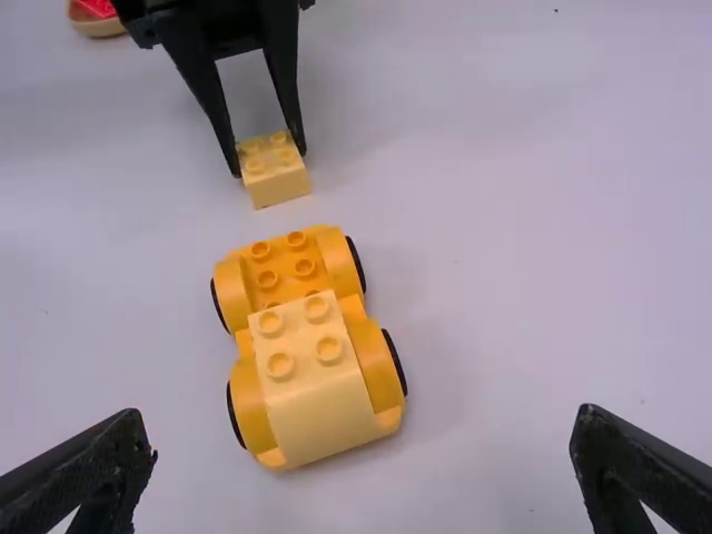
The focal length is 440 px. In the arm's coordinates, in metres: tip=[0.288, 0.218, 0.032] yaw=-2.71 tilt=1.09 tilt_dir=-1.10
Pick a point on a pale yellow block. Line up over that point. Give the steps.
Pale yellow block: pixel (317, 384)
Where the gripper would land: (377, 491)
Offset right in the picture ≈ -0.016 m
Offset up in the picture ≈ 0.024 m
Picture right, in the arm's axes = (cos(yaw), sin(yaw)) = (cos(-2.71), sin(-2.71)) = (-0.908, -0.418)
Picture up, in the arm's axes = (-sin(yaw), cos(yaw)) = (0.418, -0.908)
Move = offset right * picture right + offset up * picture up = -0.016 * (-0.908, -0.418) + 0.024 * (0.418, -0.908) = (0.025, -0.015) m
New position = tip + move = (0.288, 0.218) + (0.025, -0.015) = (0.313, 0.203) m
Distance to move = sqrt(0.025^2 + (-0.015)^2) = 0.029 m
Lined up before moving (within 0.02 m)? 0.029 >= 0.02, so no
